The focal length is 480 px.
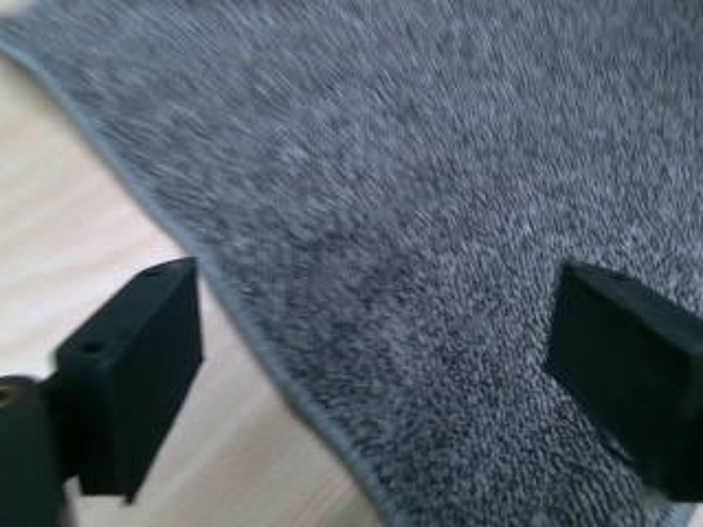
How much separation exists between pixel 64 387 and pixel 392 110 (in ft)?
0.500

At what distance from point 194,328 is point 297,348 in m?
0.050

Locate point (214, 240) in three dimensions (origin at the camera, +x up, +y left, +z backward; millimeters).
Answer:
(7, 44, -152)

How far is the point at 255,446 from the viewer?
0.412ft

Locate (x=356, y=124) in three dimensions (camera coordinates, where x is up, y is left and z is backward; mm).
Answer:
(52, -2, -179)

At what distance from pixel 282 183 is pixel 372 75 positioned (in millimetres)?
63

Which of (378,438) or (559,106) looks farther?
(559,106)

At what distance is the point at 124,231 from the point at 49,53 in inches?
3.70

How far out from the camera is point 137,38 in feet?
0.631

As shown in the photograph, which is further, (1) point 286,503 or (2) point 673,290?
(2) point 673,290

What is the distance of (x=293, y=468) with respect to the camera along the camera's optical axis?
0.407 ft

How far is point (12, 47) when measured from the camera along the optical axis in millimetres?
186

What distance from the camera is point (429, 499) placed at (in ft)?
0.404

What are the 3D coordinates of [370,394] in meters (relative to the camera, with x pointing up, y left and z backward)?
(-0.037, -0.005, -0.134)

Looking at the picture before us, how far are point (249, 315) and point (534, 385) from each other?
0.281 feet

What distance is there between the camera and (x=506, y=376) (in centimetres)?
13.9

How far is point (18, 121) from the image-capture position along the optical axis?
0.168 m

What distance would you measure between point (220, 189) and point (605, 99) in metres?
0.155

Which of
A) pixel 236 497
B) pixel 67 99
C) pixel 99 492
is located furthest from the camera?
pixel 67 99

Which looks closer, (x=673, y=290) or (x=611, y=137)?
(x=673, y=290)

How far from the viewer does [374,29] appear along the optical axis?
0.204m

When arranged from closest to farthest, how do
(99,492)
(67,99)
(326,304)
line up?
(99,492)
(326,304)
(67,99)

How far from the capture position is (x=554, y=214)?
16.6 cm
